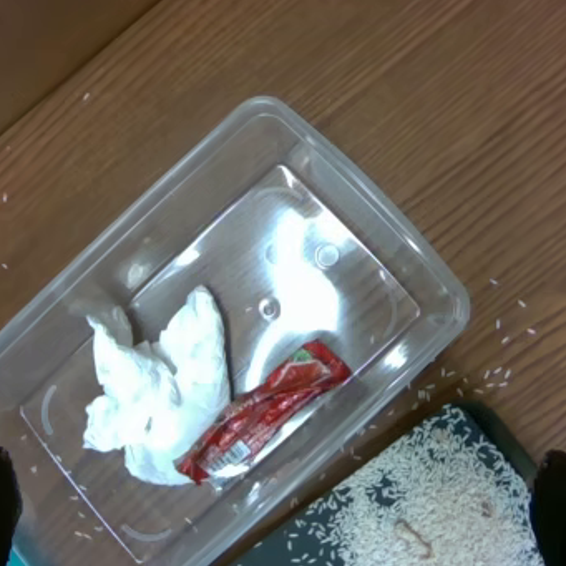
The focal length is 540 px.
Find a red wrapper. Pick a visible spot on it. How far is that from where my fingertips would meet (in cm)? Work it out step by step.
Where the fingertips would meet: at (271, 478), depth ≈ 9.5 cm
Red wrapper: at (312, 372), depth ≈ 38.8 cm
Ahead = object depth - fingertip depth = 38.8 - 9.5 = 29.3 cm
Right of the fingertips ≈ 2.9 cm
Down from the fingertips ≈ 3.1 cm
Straight-line distance = √(ahead² + right² + down²) = √(29.3² + 2.9² + 3.1²) = 29.6 cm
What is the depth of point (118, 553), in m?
0.411
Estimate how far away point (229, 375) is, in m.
0.408
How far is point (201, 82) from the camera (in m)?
0.442
